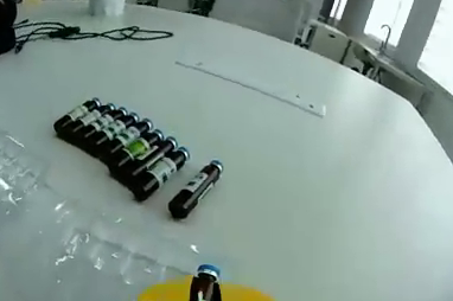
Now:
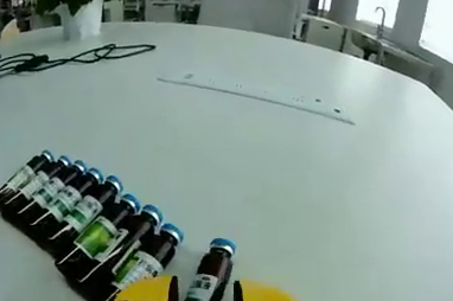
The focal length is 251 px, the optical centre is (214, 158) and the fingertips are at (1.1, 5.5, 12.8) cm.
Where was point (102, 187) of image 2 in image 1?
[140, 124]
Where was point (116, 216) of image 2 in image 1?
[150, 139]
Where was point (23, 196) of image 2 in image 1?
[82, 123]
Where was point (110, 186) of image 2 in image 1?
[145, 124]
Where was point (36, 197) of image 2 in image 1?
[93, 124]
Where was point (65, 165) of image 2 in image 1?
[112, 109]
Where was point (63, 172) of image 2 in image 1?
[111, 112]
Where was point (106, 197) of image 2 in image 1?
[142, 129]
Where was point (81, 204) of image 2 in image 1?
[126, 131]
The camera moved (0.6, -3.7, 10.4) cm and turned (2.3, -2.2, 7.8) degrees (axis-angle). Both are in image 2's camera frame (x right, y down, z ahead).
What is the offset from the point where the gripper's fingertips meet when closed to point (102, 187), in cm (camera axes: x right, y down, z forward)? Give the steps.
Match in image 1: (140, 124)
Lens distortion: too large to triangulate
Estimated depth ~ 16.4 cm
Right of the camera ~ -7.9 cm
Down from the camera ~ 2.0 cm
Offset = (right, down, depth) - fingertips = (-7.9, 2.0, 16.4) - (1.1, 5.5, 12.8) = (-9.0, -3.5, 3.6) cm
Between the fingers? no
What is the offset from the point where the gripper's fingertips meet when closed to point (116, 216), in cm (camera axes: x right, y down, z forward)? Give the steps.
Match in image 1: (150, 139)
Lens distortion: small
Corrected for the turn = (150, 139) rotated by (-2.3, 2.2, -7.8) degrees = (159, 157)
Disparity in y = 157 - 216 = -59 px
Pixels from centre = 157 - 158 = -1 px
Depth = (focal length * move down - pixels from centre * move ahead) / disparity = (251 * (-3.7) - (-1) * 10.4) / (-59) = (-928.7 - (-10.4)) / (-59) = -918.3 / (-59) = 15.6 cm
Right of the camera ~ -6.5 cm
Down from the camera ~ 3.8 cm
Offset = (right, down, depth) - fingertips = (-6.5, 3.8, 15.6) - (1.1, 5.5, 12.8) = (-7.6, -1.7, 2.8) cm
Between the fingers? no
